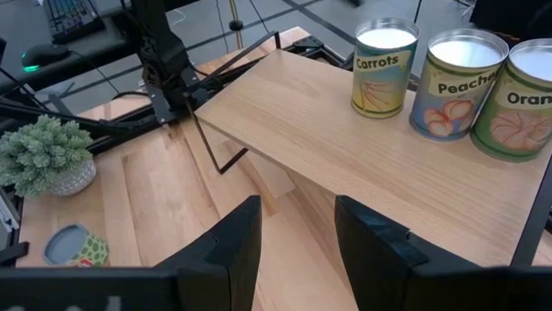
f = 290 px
Input: What is the depth value of point (205,120)?
Output: 41.8 centimeters.
Input: What's the camera depth reading for point (512,256)?
Output: 24.4 centimeters.
Input: What is the distance between the camera and point (110,125)?
Output: 60.8 centimeters.
Input: Is point (396,55) more distant from the camera than 22 centimeters?
Output: Yes.
Input: Depth of point (438,165) from the viewer?
Output: 31.2 centimeters.
Input: How much distance separates the camera from point (421,233)?
Output: 26.9 centimeters.
Input: Point (375,191) from point (110,125), distance?
Output: 55.4 centimeters.
